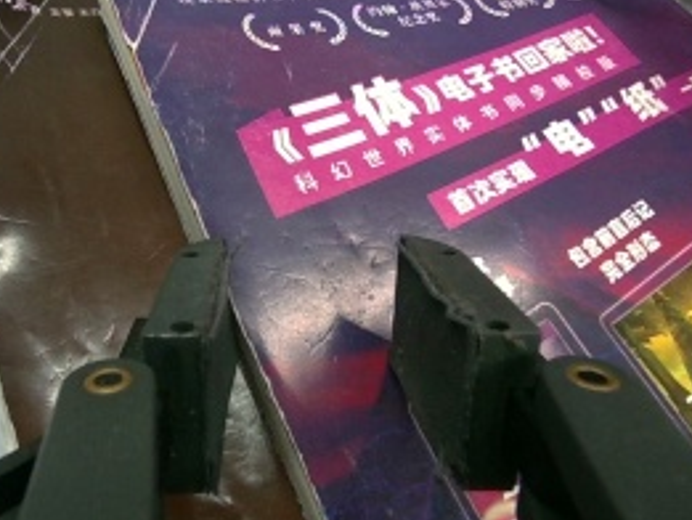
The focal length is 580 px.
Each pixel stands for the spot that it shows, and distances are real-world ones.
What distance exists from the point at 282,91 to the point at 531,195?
0.213 feet

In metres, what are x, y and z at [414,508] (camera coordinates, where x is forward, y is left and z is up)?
(0.102, -0.011, -0.042)

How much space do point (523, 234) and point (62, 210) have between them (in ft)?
0.336

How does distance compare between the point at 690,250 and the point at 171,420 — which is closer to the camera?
the point at 171,420

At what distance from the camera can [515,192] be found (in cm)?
14.4

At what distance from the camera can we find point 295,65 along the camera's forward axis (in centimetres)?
14.4

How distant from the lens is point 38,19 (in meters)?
0.135

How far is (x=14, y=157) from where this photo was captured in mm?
114

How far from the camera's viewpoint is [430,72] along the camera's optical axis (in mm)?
158

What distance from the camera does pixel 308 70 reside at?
0.473 feet

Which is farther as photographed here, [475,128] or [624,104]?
[624,104]

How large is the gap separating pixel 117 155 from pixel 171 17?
0.039 m

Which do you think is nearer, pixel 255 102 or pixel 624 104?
pixel 255 102

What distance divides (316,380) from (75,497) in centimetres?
6.2

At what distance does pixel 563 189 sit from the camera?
0.149 m

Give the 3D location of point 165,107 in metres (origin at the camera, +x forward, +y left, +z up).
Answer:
(0.123, 0.040, 0.034)

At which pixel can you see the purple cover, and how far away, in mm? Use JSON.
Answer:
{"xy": [502, 152], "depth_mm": 150}

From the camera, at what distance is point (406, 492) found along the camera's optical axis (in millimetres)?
101
